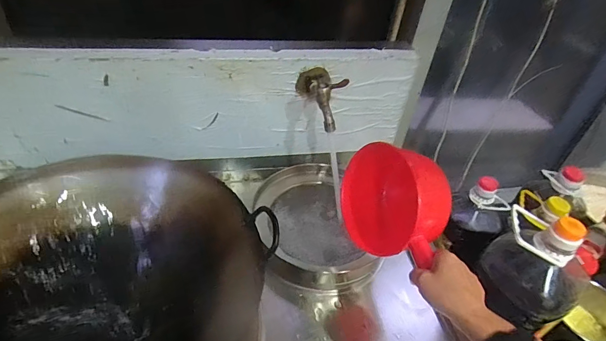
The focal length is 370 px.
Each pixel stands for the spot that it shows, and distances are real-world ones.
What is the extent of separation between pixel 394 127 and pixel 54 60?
724mm

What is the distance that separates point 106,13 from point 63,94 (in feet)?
1.701

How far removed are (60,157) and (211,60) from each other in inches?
15.95

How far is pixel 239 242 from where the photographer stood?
617mm

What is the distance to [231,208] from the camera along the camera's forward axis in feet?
2.083

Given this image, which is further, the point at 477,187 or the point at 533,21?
the point at 533,21

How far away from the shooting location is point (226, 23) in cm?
128.6

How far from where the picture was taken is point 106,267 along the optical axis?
2.157 feet

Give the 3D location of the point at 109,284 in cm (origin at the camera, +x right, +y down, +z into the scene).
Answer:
(-34.0, 20.0, 64.7)

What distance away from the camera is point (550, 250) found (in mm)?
580

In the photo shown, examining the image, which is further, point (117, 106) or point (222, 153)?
point (222, 153)

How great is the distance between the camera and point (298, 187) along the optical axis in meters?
0.867

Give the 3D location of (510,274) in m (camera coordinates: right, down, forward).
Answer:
(0.355, 0.177, 0.630)

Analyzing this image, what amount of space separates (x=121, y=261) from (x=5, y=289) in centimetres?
16.5

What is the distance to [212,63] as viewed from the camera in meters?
0.716

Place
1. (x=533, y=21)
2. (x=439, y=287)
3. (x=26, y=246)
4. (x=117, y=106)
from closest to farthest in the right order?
(x=439, y=287), (x=26, y=246), (x=117, y=106), (x=533, y=21)

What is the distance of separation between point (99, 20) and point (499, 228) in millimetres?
1196

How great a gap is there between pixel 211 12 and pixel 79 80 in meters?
0.682

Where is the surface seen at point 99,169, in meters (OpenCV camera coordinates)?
(-0.368, -0.002, 0.666)

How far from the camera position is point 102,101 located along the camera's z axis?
28.85 inches

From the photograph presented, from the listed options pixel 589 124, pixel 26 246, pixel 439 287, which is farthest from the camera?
pixel 589 124

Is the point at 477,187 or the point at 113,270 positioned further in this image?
the point at 477,187

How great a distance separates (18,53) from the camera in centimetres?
62.2
